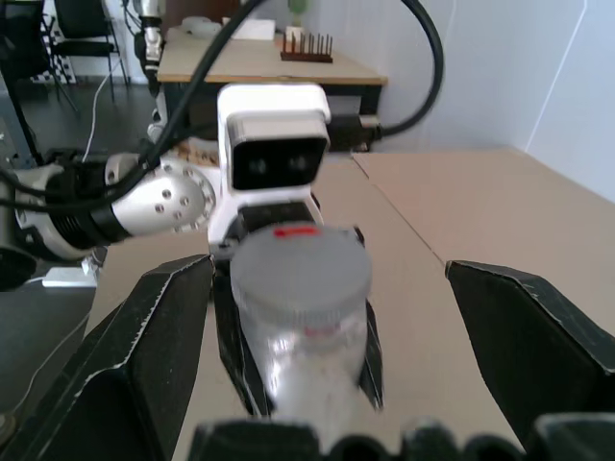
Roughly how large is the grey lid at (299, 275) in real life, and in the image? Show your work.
True size: about 4.5 cm
Edge pixels: (231, 275), (371, 275)
Size in pixels = 371 - 231 = 140 px
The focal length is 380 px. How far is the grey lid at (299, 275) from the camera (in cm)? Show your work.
Depth = focal length * true size / size in pixels = 380 * 4.5 / 140 = 12.2 cm
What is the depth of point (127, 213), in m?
0.248
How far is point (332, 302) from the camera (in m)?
0.111
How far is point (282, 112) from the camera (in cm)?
15.5
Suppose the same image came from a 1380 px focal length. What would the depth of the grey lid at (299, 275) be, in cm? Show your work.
Depth = focal length * true size / size in pixels = 1380 * 4.5 / 140 = 44.4 cm
